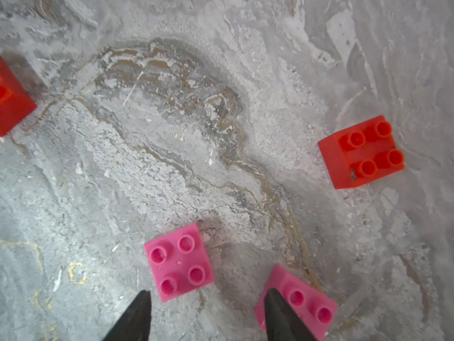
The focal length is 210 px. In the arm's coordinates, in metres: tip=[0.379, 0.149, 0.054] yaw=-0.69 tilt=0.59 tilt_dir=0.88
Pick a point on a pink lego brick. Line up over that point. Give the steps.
Pink lego brick: pixel (178, 258)
Spot straight below the gripper: (211, 284)
Offset right in the image ≈ -0.019 m
Offset up in the image ≈ 0.013 m
Image right, in the arm's axes = (cos(yaw), sin(yaw)) = (cos(-0.69), sin(-0.69)) = (0.771, -0.637)
Image up, in the arm's axes = (-sin(yaw), cos(yaw)) = (0.637, 0.771)
Move = offset right × image right + offset up × image up = -0.019 × (0.771, -0.637) + 0.013 × (0.637, 0.771) = (-0.006, 0.022) m
New position = tip + move = (0.379, 0.149) + (-0.006, 0.022) = (0.373, 0.171) m
Length of the move = √((-0.006)² + 0.022²) = 0.023 m
Lined up already (within 0.02 m)? 0.023 ≥ 0.02, so no
